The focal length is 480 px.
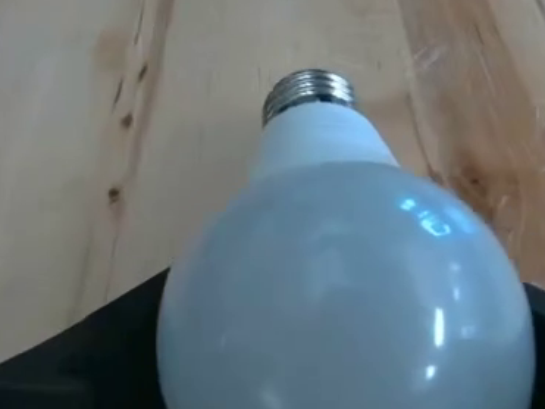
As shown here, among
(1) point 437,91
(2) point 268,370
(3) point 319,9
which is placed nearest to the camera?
(2) point 268,370

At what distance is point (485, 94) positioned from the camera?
13.2 cm

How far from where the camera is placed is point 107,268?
12.2 centimetres

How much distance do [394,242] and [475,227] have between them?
0.050ft

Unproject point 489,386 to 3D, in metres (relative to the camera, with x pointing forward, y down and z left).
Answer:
(0.062, 0.024, -0.028)

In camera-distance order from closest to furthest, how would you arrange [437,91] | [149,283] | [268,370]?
[268,370] → [149,283] → [437,91]

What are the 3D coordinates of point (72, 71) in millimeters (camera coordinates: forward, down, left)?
(161, -45, 68)

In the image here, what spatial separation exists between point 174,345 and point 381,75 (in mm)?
104

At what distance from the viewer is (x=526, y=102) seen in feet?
0.42

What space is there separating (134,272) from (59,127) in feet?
0.20

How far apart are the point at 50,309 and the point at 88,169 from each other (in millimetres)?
41

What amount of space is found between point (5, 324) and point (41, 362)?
0.07 m

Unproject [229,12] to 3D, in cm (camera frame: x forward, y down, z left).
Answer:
(16.5, -6.7, 1.5)

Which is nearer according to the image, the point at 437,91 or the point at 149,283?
the point at 149,283

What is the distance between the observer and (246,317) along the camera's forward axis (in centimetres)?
6.3

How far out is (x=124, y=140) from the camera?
0.14m

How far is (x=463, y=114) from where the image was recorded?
0.13 m

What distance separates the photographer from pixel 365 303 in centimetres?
6.1

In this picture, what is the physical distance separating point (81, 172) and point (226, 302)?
9.1 centimetres

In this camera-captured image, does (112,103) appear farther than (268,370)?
Yes

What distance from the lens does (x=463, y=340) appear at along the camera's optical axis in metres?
0.06

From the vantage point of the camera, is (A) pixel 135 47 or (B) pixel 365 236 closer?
(B) pixel 365 236

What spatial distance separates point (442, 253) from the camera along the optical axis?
6.4 cm
